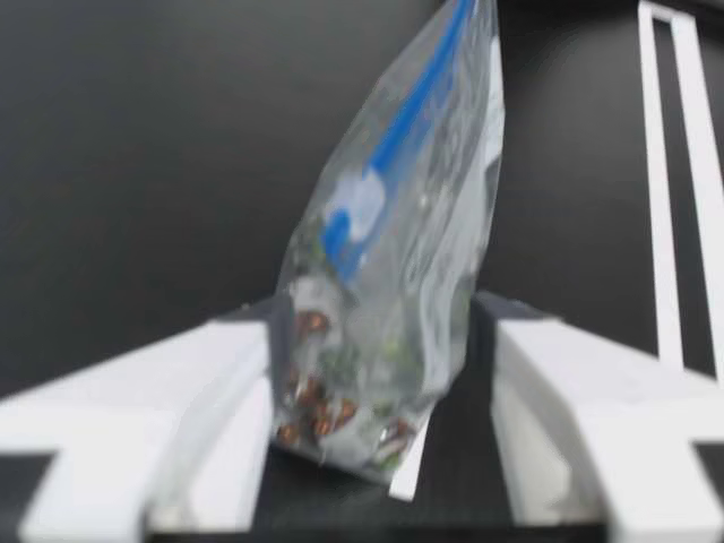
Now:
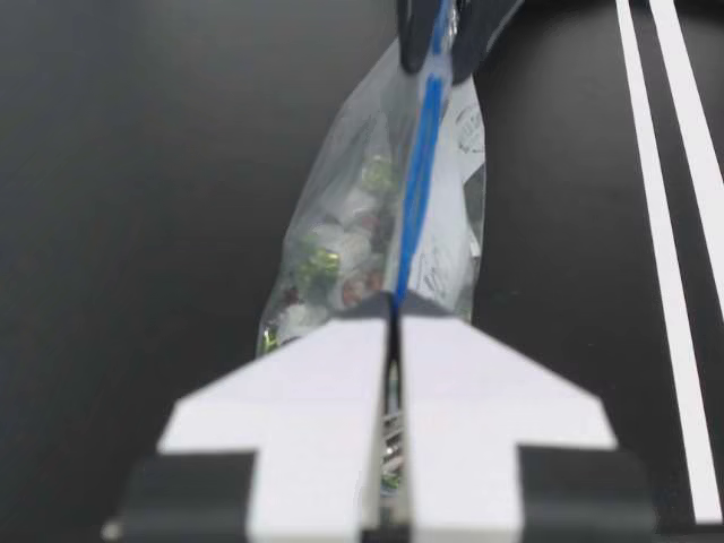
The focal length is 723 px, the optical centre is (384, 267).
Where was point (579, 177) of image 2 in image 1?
[587, 183]
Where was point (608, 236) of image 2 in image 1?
[609, 245]
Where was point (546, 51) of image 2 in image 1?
[568, 57]
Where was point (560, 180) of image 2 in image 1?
[568, 184]
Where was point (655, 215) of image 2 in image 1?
[656, 230]
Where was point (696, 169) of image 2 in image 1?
[700, 191]
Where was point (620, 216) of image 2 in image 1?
[623, 227]
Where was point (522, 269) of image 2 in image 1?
[523, 265]
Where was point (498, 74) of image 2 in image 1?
[518, 73]
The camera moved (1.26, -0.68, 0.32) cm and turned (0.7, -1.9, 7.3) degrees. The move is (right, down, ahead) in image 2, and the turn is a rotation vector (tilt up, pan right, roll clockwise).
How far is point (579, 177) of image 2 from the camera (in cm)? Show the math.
In image 1: (587, 183)
Lens distortion: small
Corrected for the turn = (587, 183) rotated by (-0.7, 1.9, -7.3) degrees = (601, 164)
Disparity in x = 601 - 579 = 22 px
Pixels from centre = 601 - 384 = 217 px
Depth = (focal length * move right - pixels from centre * move ahead) / disparity = (723 * 1.26 - 217 * 0.32) / 22 = (910.98 - 69.44) / 22 = 841.54 / 22 = 38.3 cm
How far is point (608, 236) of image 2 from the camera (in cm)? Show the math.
In image 1: (609, 245)
Lens distortion: small
Corrected for the turn = (609, 245) rotated by (-0.7, 1.9, -7.3) degrees = (631, 223)
Disparity in x = 631 - 608 = 23 px
Pixels from centre = 631 - 384 = 247 px
Depth = (focal length * move right - pixels from centre * move ahead) / disparity = (723 * 1.26 - 247 * 0.32) / 23 = (910.98 - 79.04) / 23 = 831.94 / 23 = 36.2 cm
